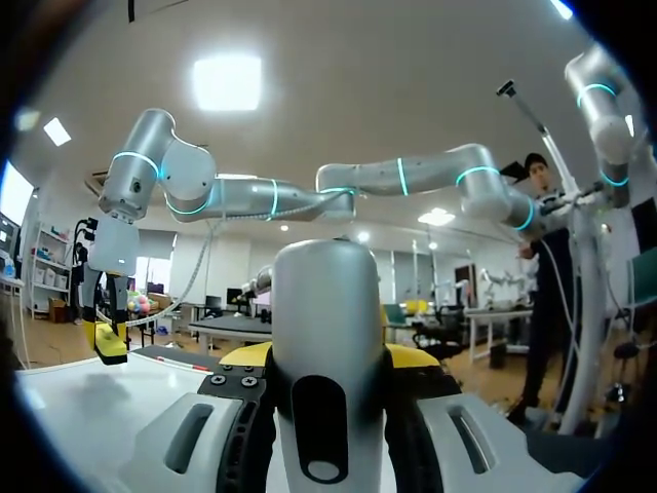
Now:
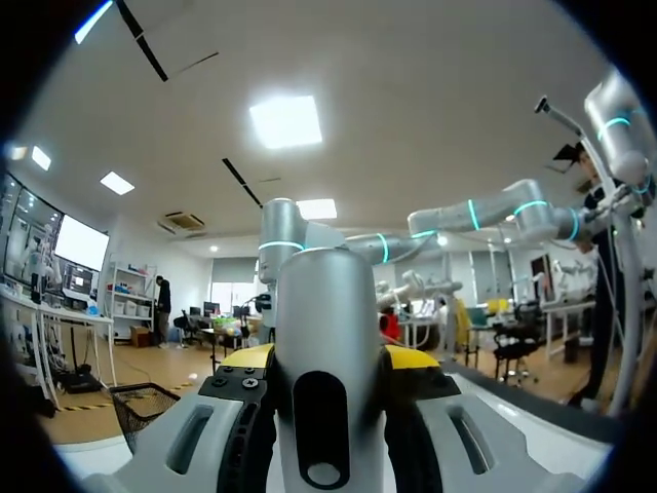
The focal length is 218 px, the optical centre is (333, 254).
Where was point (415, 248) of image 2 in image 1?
[317, 203]
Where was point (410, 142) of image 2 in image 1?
[348, 126]
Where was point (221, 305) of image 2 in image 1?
[136, 281]
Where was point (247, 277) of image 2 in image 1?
[165, 253]
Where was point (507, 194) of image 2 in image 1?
[450, 156]
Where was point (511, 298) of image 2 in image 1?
[432, 301]
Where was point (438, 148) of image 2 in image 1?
[377, 138]
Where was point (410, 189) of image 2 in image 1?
hidden
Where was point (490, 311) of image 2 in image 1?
[408, 311]
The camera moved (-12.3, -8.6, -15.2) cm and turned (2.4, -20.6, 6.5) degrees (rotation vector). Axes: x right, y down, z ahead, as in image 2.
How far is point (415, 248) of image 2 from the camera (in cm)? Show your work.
Same point in image 1: (317, 203)
Lens distortion: small
Corrected for the turn = (317, 203) rotated by (-2.4, 20.6, -6.5) degrees = (391, 209)
Disparity in y = 209 - 248 = -39 px
Pixels from centre = 209 - 254 = -45 px
Depth = (focal length × move down - pixels from centre × move ahead) / disparity = (218 × (-8.6) - (-45) × (-15.2)) / (-39) = (-1874.8 - 684) / (-39) = -2558.8 / (-39) = 65.6 cm
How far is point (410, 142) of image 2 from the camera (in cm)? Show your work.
Same point in image 1: (348, 126)
Lens distortion: too large to triangulate
Estimated depth ≈ 204.1 cm
